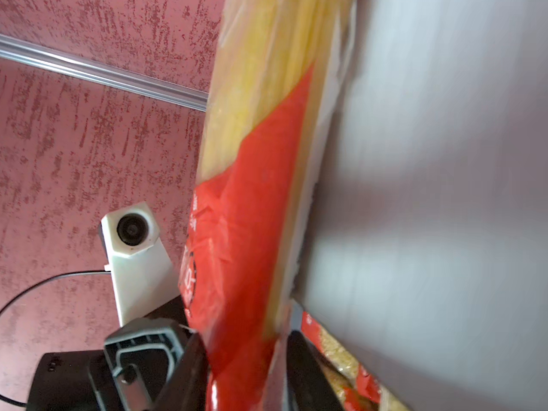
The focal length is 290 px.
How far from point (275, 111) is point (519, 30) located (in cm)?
4.7

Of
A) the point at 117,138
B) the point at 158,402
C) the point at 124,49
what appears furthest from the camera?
the point at 117,138

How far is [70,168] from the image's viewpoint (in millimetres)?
576

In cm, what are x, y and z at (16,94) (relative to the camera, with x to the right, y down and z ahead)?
(-53.3, -21.4, 52.9)

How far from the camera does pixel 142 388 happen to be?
154 mm

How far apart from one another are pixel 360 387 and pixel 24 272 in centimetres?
64.5

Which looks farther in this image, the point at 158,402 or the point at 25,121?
the point at 25,121

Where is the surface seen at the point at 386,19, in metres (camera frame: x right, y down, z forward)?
(0.027, -0.043, 0.072)

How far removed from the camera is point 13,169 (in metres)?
0.529

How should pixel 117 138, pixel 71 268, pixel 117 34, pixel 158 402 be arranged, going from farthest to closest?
pixel 117 138 → pixel 71 268 → pixel 117 34 → pixel 158 402

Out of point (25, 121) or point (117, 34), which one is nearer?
point (117, 34)

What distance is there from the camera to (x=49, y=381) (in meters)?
0.203

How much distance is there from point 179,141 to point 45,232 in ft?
1.110

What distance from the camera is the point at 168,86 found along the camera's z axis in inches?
25.50

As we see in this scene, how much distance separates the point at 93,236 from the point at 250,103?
2.150ft

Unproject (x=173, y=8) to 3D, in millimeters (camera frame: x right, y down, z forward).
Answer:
(-150, -274, 397)

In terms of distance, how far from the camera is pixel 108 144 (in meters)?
0.610

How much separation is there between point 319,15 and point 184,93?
0.668 m

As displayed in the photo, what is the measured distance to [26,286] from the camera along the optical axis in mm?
541

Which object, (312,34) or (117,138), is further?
(117,138)

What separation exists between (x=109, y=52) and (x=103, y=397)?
0.584 m

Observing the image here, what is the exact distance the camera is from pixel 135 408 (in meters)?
0.152

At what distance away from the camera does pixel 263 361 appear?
81mm
